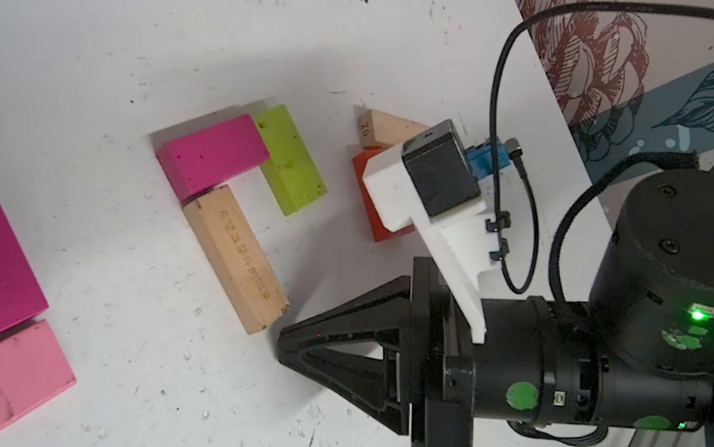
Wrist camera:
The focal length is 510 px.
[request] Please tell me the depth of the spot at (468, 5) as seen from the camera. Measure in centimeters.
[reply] 56.0
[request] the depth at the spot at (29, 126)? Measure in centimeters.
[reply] 23.5
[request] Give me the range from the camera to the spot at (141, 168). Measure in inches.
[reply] 10.5
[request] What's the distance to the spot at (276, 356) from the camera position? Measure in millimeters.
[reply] 293
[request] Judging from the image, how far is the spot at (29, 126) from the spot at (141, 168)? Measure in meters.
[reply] 0.054
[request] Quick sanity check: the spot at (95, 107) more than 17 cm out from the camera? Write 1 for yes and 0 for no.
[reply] 1
